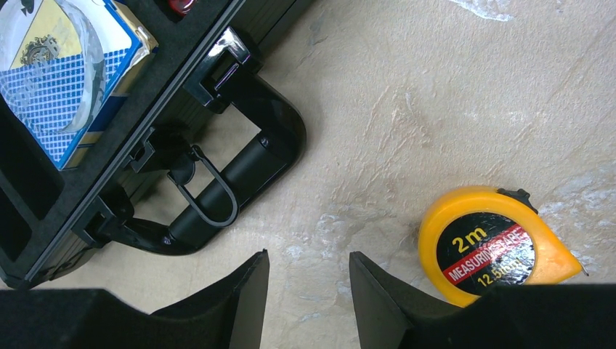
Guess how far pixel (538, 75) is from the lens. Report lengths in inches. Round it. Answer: 6 inches
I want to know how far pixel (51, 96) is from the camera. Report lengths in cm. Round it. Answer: 15 centimetres
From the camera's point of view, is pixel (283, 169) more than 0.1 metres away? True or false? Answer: true
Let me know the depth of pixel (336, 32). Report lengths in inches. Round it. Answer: 7 inches
